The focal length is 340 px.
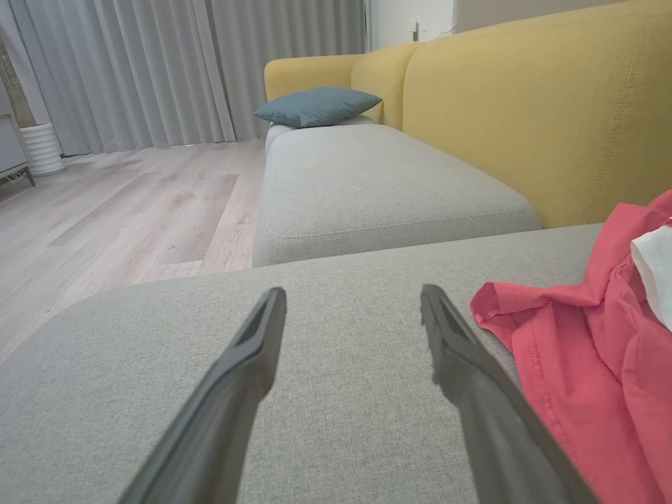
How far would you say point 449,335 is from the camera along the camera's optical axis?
3.18 inches

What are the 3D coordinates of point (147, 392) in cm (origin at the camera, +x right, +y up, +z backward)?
(-14.4, -10.8, -26.0)

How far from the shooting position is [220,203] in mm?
1808

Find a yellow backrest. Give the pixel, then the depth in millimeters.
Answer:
[568,106], 603 millimeters

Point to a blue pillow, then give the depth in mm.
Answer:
[317, 106], 1603 mm

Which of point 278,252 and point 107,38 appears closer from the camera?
point 278,252

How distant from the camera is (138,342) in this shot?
1.040ft

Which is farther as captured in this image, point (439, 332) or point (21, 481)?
point (21, 481)

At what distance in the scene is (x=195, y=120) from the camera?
3415mm

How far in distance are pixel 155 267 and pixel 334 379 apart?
117.7cm

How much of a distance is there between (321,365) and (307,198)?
1.546ft

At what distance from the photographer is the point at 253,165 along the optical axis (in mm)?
2505

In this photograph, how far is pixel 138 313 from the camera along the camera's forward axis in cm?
36.4

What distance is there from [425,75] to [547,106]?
69.7cm

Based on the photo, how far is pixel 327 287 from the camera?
36.6 centimetres

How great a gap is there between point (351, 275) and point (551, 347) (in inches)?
8.42

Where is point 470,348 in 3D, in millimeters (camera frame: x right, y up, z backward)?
(31, -22, -77)

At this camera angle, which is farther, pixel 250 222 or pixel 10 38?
pixel 10 38

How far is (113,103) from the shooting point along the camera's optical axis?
3.271 m
